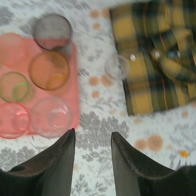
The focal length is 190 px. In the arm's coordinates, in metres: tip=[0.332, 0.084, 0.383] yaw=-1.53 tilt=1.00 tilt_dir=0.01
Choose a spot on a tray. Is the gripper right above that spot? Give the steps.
Tray: pixel (73, 92)
Where the gripper would land: (88, 135)
Gap right in the picture ≈ -0.042 m
Gap up in the picture ≈ 0.118 m
Picture right, in the arm's axes = (cos(yaw), sin(yaw)) = (cos(-1.53), sin(-1.53)) = (0.041, -0.999)
Picture up, in the arm's axes = (-sin(yaw), cos(yaw)) = (0.999, 0.041)
Move = gap right × picture right + gap up × picture up = -0.042 × (0.041, -0.999) + 0.118 × (0.999, 0.041) = (0.116, 0.047) m
Target = tip + move = (0.332, 0.084) + (0.116, 0.047) = (0.448, 0.131) m
Length of the move = √(0.116² + 0.047²) = 0.125 m
Lined up (within 0.02 m)? 0.125 ≥ 0.02, so no
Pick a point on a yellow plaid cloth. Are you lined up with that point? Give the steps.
Yellow plaid cloth: pixel (161, 48)
Where the gripper would land: (88, 135)
Gap right in the picture ≈ 0.198 m
Gap up in the picture ≈ 0.233 m
Picture right, in the arm's axes = (cos(yaw), sin(yaw)) = (cos(-1.53), sin(-1.53)) = (0.041, -0.999)
Picture up, in the arm's axes = (-sin(yaw), cos(yaw)) = (0.999, 0.041)
Move = gap right × picture right + gap up × picture up = 0.198 × (0.041, -0.999) + 0.233 × (0.999, 0.041) = (0.241, -0.188) m
Target = tip + move = (0.332, 0.084) + (0.241, -0.188) = (0.573, -0.104) m
Length of the move = √(0.241² + (-0.188)²) = 0.306 m
Lined up (within 0.02 m)? 0.306 ≥ 0.02, so no
